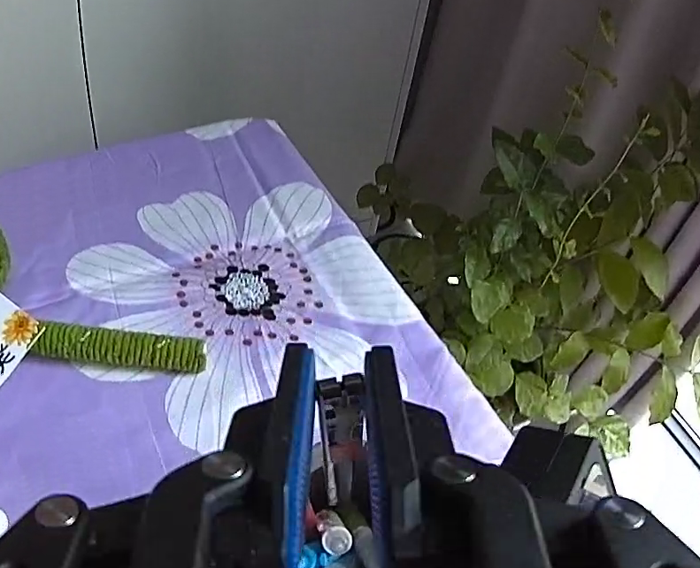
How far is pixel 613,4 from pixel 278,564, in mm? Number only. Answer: 728
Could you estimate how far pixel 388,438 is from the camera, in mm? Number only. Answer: 89
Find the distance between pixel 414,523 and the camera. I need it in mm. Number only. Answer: 75
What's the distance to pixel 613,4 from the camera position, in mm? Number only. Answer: 572
